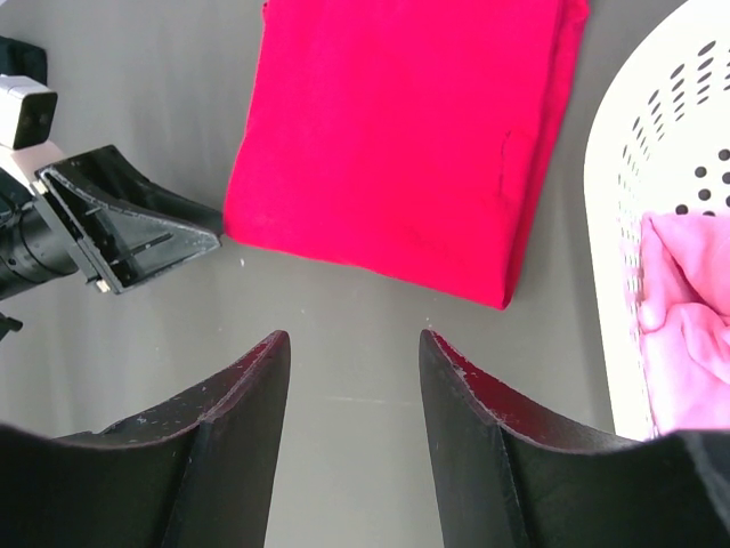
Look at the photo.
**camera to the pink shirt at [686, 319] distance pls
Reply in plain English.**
Close to 193 mm.

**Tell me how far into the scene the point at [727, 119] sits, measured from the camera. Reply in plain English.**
Its depth is about 215 mm.

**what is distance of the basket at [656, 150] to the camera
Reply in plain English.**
Around 223 mm.

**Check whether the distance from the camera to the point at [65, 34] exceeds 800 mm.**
no

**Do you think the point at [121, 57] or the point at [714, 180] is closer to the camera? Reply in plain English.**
The point at [714, 180] is closer to the camera.

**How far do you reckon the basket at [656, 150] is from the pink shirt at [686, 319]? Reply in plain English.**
Looks like 88 mm.

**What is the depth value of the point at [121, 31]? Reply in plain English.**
476 mm from the camera.

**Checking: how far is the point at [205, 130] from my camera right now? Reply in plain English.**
418 mm.

